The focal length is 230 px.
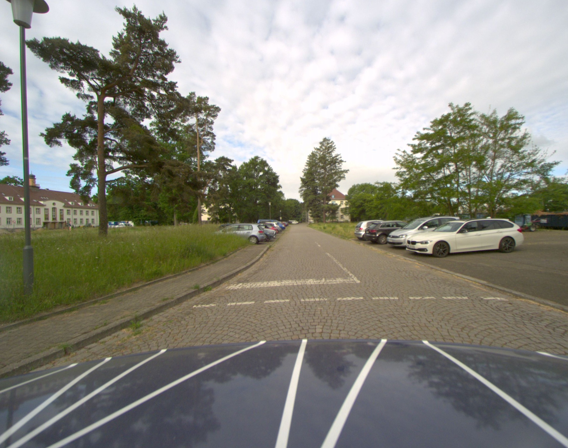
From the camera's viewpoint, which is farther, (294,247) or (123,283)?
(294,247)

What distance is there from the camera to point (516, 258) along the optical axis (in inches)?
320

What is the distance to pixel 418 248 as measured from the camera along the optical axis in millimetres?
9056

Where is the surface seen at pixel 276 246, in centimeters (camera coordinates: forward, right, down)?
(1627, -46, 156)

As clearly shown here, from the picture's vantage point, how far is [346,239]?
2041cm

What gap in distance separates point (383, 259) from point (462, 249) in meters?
2.99

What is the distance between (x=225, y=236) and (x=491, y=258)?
11.4 meters

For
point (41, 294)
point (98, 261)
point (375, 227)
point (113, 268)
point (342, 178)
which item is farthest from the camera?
point (342, 178)

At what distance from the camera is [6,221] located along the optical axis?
86545 millimetres

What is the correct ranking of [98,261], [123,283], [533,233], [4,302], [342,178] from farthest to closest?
1. [342,178]
2. [533,233]
3. [98,261]
4. [123,283]
5. [4,302]

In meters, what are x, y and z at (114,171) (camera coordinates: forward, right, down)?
(16.82, -11.19, -3.52)

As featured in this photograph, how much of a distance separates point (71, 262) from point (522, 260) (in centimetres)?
1367

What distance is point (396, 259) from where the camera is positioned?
1007 centimetres

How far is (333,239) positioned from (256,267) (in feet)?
38.0

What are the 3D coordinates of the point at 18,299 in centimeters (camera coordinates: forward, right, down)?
(431, -434, 124)

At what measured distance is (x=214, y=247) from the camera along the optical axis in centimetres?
1050

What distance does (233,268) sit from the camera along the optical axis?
8.50m

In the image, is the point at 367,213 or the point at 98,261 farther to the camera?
the point at 367,213

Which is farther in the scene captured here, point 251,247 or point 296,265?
point 251,247

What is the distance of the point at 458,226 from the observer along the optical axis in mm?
9187

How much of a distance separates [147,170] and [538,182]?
3047 centimetres

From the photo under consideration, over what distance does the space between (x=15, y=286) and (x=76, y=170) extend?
214 ft

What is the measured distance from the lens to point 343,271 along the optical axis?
24.5 feet
